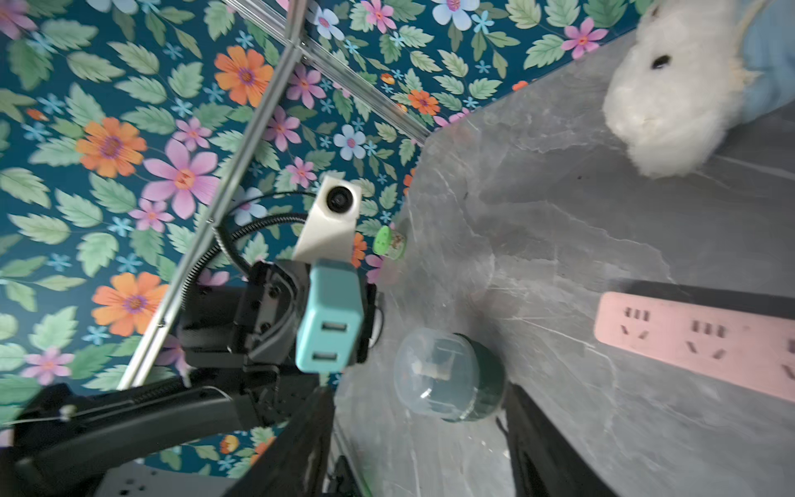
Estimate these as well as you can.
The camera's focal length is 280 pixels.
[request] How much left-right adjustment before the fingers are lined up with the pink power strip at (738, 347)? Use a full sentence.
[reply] The lateral move that lines the hand up with the pink power strip is 20.9 centimeters right.
